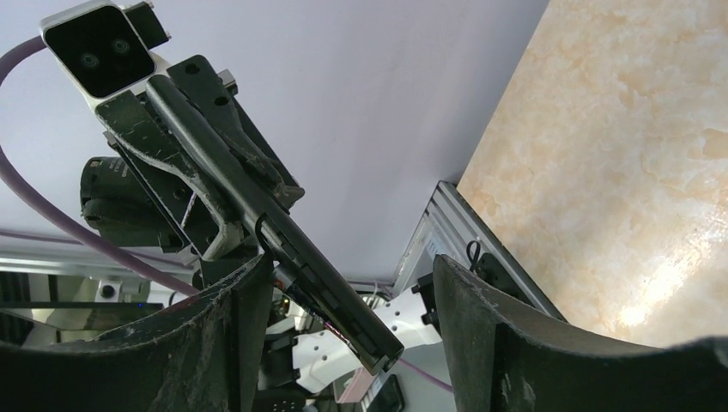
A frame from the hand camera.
Point (388, 64) appears at a camera distance of 60.4 cm.
Ranking point (330, 221) and point (664, 280) by depth, the farther comes out as point (330, 221).
The range from the camera to point (211, 182) is 14.4 cm.
